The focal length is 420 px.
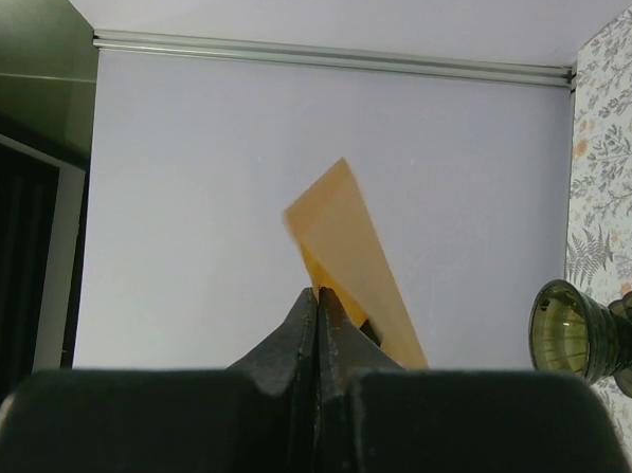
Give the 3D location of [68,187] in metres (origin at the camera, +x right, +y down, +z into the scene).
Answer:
(-1.336, -0.262, 2.242)

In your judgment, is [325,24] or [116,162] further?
[116,162]

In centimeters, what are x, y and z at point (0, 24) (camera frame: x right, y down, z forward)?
(-92.7, -62.2, 123.6)

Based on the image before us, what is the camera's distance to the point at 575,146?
0.734 metres

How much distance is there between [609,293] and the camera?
23.78 inches

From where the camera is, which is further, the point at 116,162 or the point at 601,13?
the point at 116,162

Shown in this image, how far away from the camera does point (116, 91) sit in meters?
0.852

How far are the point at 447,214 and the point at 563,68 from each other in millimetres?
368

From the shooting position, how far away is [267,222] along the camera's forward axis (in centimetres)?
83.0

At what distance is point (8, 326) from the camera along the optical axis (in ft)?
6.615

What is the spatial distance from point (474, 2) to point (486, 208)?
369mm

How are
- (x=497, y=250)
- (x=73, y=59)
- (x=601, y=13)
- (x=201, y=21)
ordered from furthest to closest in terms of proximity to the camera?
(x=73, y=59), (x=497, y=250), (x=201, y=21), (x=601, y=13)

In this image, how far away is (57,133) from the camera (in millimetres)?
2175

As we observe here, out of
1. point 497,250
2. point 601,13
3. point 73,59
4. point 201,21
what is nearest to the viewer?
point 601,13

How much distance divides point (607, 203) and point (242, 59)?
2.309 ft

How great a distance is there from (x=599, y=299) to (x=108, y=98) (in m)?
0.967

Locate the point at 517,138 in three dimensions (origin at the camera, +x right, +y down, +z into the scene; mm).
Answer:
(406, -199, 831)

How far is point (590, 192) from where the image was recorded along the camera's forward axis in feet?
2.222

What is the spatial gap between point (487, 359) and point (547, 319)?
435 mm

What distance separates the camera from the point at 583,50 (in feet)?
2.411

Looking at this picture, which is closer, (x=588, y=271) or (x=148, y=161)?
(x=588, y=271)

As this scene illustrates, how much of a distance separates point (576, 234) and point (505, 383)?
2.622 ft

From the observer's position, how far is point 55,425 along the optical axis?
1.21 inches
